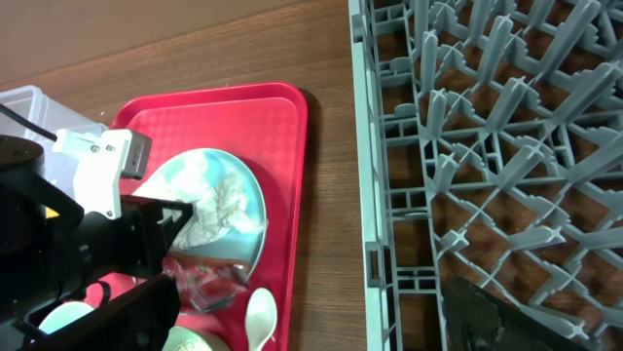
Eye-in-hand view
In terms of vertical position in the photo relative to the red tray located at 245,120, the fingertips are further down.
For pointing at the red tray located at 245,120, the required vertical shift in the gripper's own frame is down.
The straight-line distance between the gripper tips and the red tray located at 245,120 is 0.326 meters.
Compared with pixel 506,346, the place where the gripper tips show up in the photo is higher.
